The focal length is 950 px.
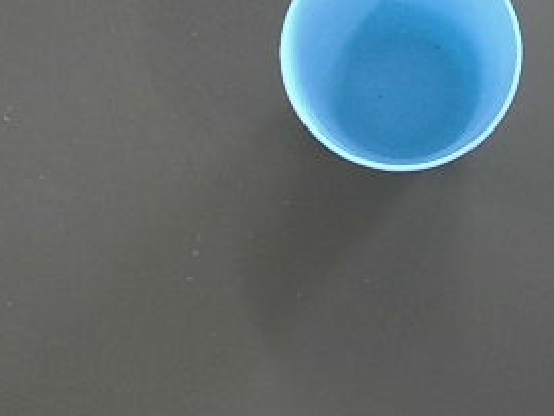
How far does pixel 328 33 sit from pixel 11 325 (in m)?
0.170

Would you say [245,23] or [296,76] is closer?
[296,76]

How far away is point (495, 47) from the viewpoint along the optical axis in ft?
1.033

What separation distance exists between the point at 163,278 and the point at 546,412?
15.7 cm

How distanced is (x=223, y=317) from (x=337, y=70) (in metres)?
0.106

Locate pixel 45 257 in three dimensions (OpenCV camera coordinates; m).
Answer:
(-0.091, 0.019, 0.392)

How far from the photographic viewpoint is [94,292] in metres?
0.388

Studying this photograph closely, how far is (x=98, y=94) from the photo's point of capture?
15.49 inches

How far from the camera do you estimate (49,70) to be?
39.7 cm

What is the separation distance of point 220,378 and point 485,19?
0.171m

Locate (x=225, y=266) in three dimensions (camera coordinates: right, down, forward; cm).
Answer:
(-2.0, 2.3, 38.2)

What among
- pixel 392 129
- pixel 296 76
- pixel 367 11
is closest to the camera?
pixel 296 76

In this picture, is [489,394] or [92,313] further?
[92,313]

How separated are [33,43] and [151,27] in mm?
49

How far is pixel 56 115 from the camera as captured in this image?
395mm

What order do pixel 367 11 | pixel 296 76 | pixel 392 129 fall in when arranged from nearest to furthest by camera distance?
pixel 296 76, pixel 367 11, pixel 392 129

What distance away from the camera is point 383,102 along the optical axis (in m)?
0.376

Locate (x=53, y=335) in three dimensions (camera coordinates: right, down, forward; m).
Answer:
(-0.086, 0.049, 0.389)

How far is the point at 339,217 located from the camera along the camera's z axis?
1.236 feet

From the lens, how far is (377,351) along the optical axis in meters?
0.371

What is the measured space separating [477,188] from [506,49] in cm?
8.3

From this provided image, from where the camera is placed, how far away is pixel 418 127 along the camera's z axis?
1.224 feet

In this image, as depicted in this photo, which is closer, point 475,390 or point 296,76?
point 296,76
